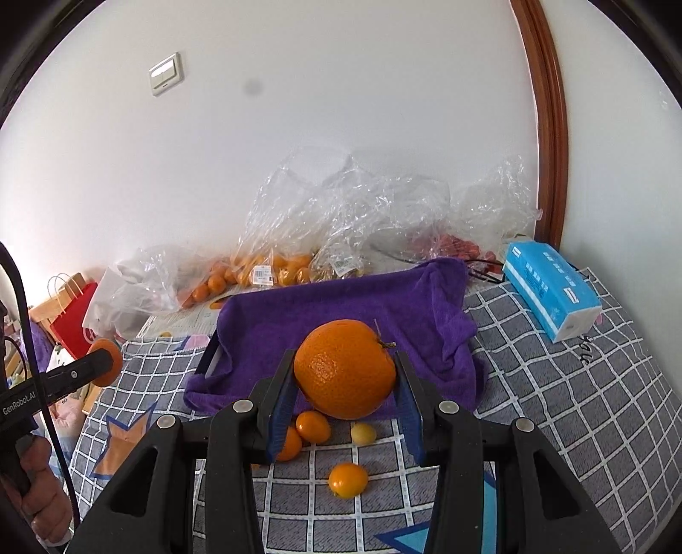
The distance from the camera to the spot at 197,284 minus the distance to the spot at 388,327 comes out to 14 cm.
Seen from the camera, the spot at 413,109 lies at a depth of 39 cm.
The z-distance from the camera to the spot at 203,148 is 43 cm.
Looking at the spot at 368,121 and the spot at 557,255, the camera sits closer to the spot at 557,255.
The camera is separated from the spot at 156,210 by 50 cm.
